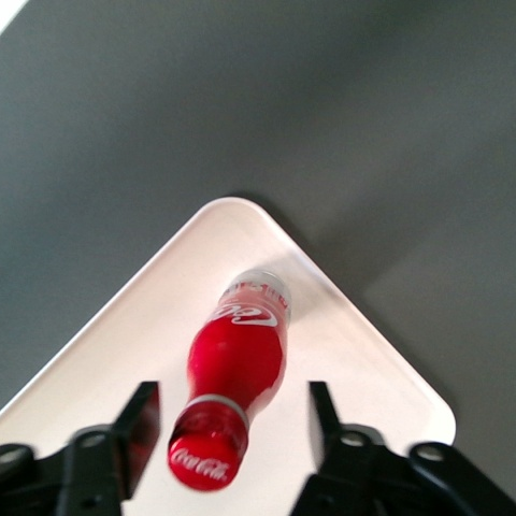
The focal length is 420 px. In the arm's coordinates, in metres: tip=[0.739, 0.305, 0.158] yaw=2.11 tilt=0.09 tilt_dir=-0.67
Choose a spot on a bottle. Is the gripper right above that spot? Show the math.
Bottle: pixel (235, 360)
Spot straight below the gripper: (228, 400)
Gap right in the image ≈ 0.001 m
Gap up in the image ≈ 0.007 m
Image right, in the arm's axes = (cos(yaw), sin(yaw)) = (cos(2.11), sin(2.11)) = (-0.513, 0.858)
Image up, in the arm's axes = (-sin(yaw), cos(yaw)) = (-0.858, -0.513)
Move = gap right · image right + gap up · image up = 0.001 · (-0.513, 0.858) + 0.007 · (-0.858, -0.513) = (-0.007, -0.003) m
Target = tip + move = (0.739, 0.305) + (-0.007, -0.003) = (0.732, 0.302) m
Length of the move = √((-0.007)² + (-0.003)²) = 0.008 m
Lined up (within 0.02 m)? 0.008 < 0.02, so yes
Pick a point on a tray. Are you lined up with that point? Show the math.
Tray: pixel (138, 338)
Spot straight below the gripper: (228, 400)
Gap right in the image ≈ -0.101 m
Gap up in the image ≈ -0.038 m (as if seen from straight overhead; perspective puts the point's pixel above the landing spot)
Image right, in the arm's axes = (cos(yaw), sin(yaw)) = (cos(2.11), sin(2.11)) = (-0.513, 0.858)
Image up, in the arm's axes = (-sin(yaw), cos(yaw)) = (-0.858, -0.513)
Move = gap right · image right + gap up · image up = -0.101 · (-0.513, 0.858) + (-0.038) · (-0.858, -0.513) = (0.084, -0.067) m
Target = tip + move = (0.739, 0.305) + (0.084, -0.067) = (0.823, 0.238) m
Length of the move = √(0.084² + (-0.067)²) = 0.107 m
Lined up (within 0.02 m)? 0.107 ≥ 0.02, so no
